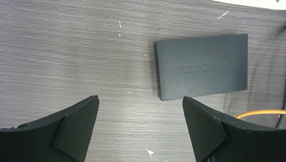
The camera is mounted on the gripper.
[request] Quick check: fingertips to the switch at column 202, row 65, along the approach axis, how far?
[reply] 94 millimetres
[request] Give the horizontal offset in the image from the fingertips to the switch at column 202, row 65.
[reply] right 103 millimetres
